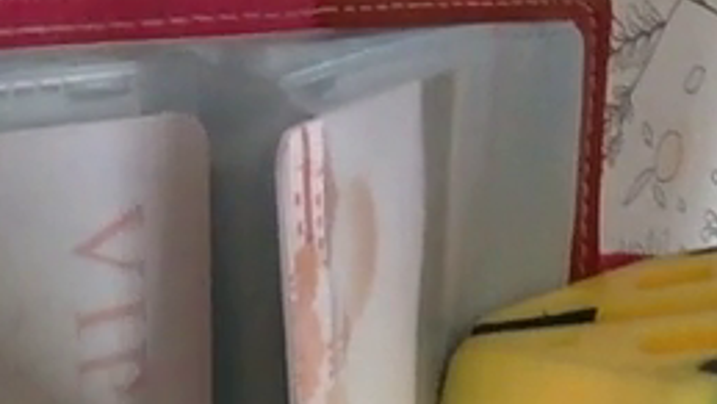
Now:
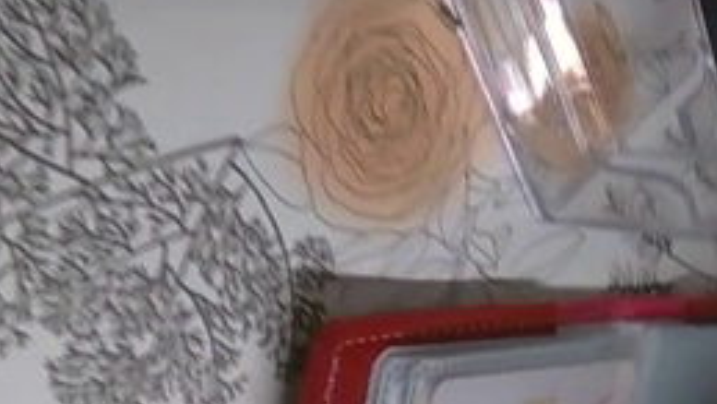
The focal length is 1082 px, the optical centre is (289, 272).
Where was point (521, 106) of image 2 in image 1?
out of view
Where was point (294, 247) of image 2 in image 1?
out of view
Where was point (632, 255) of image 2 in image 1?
out of view
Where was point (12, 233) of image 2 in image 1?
out of view
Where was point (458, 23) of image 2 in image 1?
out of view
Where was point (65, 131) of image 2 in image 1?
out of view
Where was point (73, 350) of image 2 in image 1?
out of view
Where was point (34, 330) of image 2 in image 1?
out of view
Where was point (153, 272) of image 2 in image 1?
out of view
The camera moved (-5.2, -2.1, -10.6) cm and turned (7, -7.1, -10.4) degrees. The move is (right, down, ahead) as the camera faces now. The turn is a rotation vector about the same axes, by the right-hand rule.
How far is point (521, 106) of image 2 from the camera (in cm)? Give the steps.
Match in image 1: out of view, so can't triangulate
Depth ≈ 18.6 cm
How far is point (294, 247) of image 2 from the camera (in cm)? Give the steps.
Match in image 1: out of view, so can't triangulate
Depth ≈ 16.6 cm
